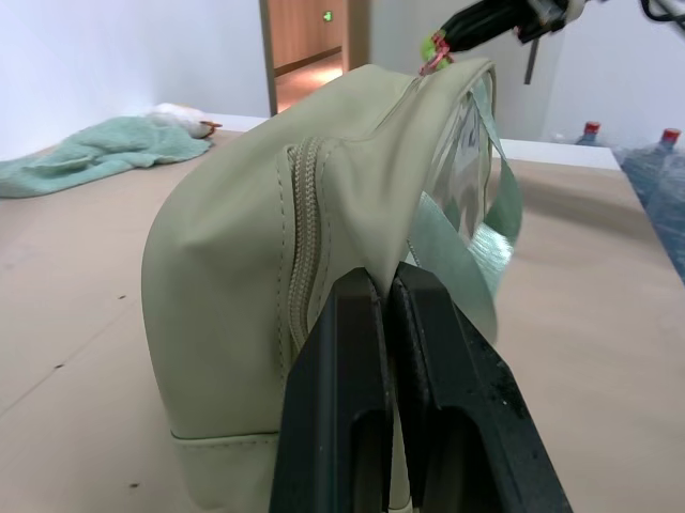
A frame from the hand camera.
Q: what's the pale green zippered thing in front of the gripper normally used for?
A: carrying or storing belongings
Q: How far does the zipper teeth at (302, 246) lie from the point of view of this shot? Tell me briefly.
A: From the viewpoint of this photo, the zipper teeth at (302, 246) is 10.8 centimetres away.
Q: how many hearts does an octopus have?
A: three
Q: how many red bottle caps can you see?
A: two
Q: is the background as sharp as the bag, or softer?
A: The background looks a bit softer than the bag.
